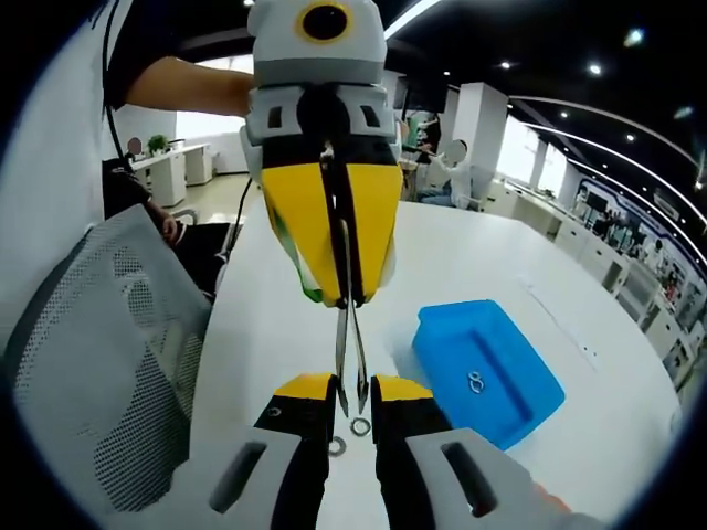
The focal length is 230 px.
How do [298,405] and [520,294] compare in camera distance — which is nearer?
[298,405]

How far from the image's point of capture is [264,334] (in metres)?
0.241

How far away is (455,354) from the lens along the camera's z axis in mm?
249

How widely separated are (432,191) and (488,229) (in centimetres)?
169.9

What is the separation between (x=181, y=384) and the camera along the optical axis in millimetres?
175

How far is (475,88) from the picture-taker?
2.802 metres

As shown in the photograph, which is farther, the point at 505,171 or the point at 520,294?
the point at 505,171

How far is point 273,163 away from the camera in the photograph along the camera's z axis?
0.080 metres

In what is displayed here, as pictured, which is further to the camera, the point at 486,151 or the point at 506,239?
the point at 486,151

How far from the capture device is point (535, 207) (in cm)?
237.7

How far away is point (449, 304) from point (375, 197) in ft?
0.662

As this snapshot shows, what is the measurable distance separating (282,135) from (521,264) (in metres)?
0.636

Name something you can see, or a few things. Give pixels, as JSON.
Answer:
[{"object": "mesh chair", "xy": [112, 354]}]

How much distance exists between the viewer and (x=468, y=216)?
0.766 metres

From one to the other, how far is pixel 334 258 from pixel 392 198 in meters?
0.032

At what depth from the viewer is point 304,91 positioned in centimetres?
10.5

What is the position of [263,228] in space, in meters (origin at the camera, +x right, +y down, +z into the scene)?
(-0.192, -0.089, 0.456)

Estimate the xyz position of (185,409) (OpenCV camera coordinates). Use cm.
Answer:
(-17.6, 14.3, 16.1)
